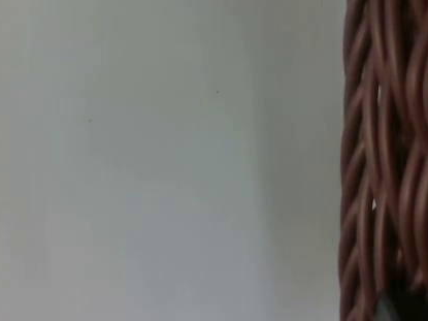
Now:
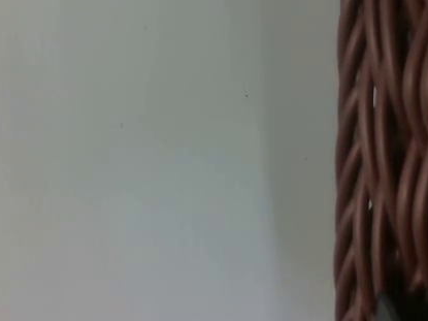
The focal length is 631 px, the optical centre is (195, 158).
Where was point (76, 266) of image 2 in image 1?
[43, 262]
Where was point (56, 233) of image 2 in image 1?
[22, 229]
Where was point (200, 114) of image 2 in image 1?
[171, 108]
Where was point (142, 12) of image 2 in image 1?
[112, 5]
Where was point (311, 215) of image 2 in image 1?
[282, 211]
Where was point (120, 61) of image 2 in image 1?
[89, 54]
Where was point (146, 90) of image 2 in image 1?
[116, 84]
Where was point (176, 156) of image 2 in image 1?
[147, 151]
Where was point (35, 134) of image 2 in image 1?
[1, 128]
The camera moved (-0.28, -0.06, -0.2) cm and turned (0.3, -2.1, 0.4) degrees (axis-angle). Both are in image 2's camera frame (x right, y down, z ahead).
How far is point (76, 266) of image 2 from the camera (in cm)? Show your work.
In image 1: (43, 262)
Lens distortion: small
Without the rotation = (43, 262) rotated by (-0.3, 2.1, -0.4) degrees = (68, 266)
Shift in x = 68 - 76 = -8 px, too small to triangulate
Estimated depth ≈ 25.8 cm
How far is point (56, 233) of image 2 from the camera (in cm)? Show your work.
In image 1: (22, 229)
Lens distortion: small
Without the rotation = (22, 229) rotated by (-0.3, 2.1, -0.4) degrees = (47, 233)
Shift in x = 47 - 56 = -9 px, too small to triangulate
Estimated depth ≈ 25.4 cm
